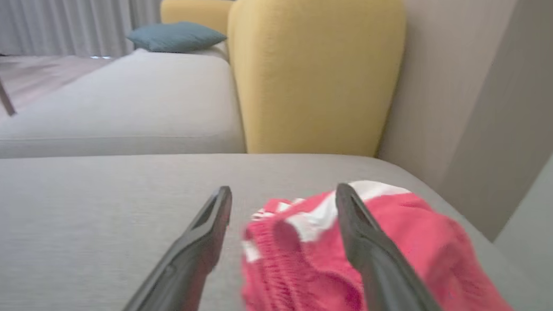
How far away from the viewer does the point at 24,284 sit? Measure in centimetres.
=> 19.3
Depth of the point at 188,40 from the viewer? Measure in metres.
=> 1.560
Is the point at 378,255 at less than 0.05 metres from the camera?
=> nope
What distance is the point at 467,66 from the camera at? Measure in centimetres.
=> 41.3
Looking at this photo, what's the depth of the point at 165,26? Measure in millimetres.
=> 1670
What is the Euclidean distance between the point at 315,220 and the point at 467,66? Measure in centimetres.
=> 40.9
